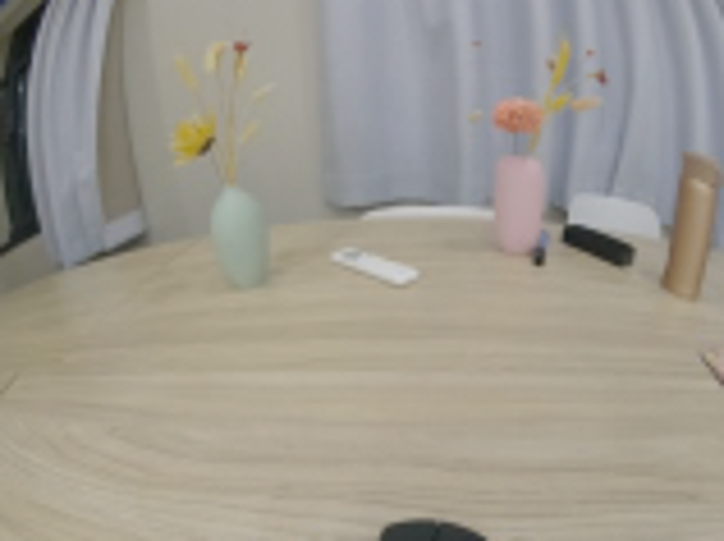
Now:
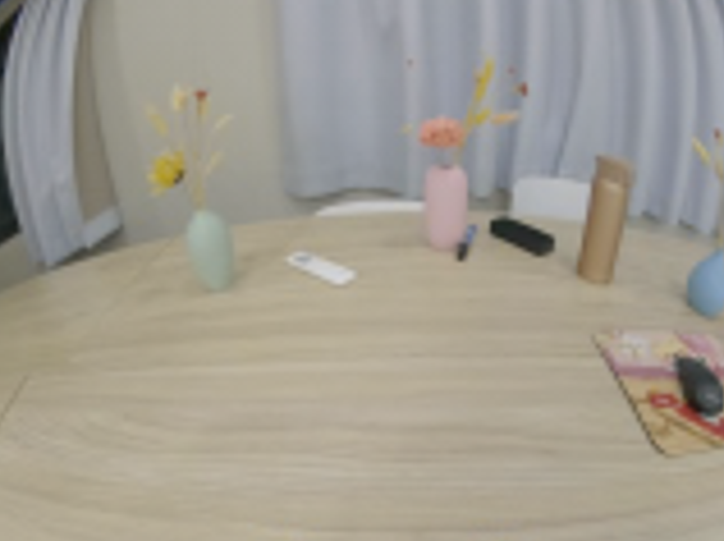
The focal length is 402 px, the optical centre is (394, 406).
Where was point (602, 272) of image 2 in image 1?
[690, 286]
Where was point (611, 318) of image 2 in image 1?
[710, 336]
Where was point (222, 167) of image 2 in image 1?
[257, 172]
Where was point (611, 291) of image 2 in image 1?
[701, 307]
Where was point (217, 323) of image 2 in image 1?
[244, 322]
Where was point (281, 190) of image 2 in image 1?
[321, 199]
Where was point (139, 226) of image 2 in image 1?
[165, 228]
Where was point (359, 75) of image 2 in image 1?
[407, 78]
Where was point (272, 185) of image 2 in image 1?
[311, 194]
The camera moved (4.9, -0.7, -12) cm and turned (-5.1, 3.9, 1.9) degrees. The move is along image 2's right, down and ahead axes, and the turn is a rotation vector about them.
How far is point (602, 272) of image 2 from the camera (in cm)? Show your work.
In image 1: (690, 286)
Lens distortion: too large to triangulate
Depth by eye ~ 56.0 cm
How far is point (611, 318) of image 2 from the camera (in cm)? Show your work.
In image 1: (710, 336)
Lens distortion: too large to triangulate
Depth by eye ~ 51.2 cm
